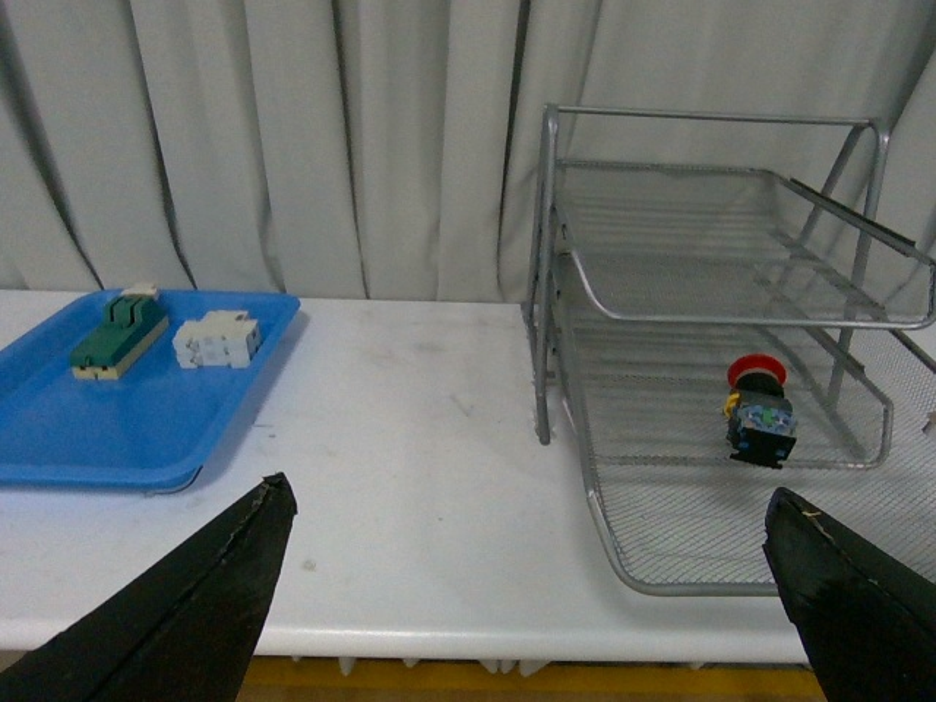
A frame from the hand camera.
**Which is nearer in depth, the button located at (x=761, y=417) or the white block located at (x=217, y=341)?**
button

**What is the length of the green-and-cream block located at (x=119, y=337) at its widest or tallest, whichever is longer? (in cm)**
11.8

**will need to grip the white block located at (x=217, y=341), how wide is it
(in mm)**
85

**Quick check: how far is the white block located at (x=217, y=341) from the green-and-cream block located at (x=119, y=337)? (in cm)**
11.2

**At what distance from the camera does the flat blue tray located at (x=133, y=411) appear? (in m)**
0.540

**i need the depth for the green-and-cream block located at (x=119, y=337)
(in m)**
0.600

